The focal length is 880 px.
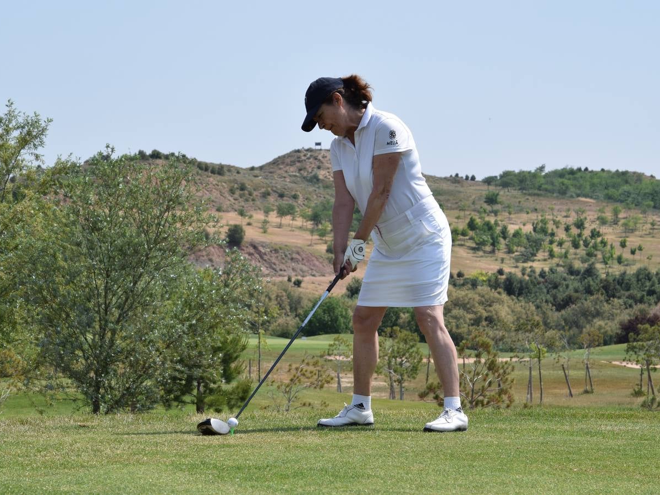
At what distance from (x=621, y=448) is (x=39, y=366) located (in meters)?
15.5

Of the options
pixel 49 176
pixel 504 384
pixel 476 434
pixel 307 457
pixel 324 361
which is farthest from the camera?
pixel 324 361

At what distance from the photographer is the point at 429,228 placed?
6.05 meters

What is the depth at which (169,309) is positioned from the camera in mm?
18025

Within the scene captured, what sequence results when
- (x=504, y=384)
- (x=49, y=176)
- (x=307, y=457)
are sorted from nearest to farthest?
(x=307, y=457), (x=49, y=176), (x=504, y=384)

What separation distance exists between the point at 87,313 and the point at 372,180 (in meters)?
12.0

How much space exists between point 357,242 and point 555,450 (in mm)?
1904

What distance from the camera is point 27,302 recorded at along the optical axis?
672 inches

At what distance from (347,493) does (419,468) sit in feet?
2.29

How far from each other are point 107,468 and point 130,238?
12.6 metres

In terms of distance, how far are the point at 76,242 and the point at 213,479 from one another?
13340 mm

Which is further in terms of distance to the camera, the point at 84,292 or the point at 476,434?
the point at 84,292

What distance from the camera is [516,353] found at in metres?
51.0

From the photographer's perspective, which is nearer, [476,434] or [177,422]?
[476,434]

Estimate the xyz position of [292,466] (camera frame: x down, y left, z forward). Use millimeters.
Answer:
(1107, 187, 4439)

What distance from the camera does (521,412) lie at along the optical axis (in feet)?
25.1

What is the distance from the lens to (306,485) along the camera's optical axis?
399 cm

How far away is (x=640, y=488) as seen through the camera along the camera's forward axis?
3.98 metres

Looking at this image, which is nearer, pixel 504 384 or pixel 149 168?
pixel 149 168

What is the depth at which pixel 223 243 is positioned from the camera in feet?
66.2

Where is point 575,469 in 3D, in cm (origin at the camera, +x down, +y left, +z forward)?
(113, -124, 444)

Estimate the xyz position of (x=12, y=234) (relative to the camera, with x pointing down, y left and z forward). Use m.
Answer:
(-0.32, 7.89, 21.94)

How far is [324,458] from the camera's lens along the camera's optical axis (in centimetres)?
465
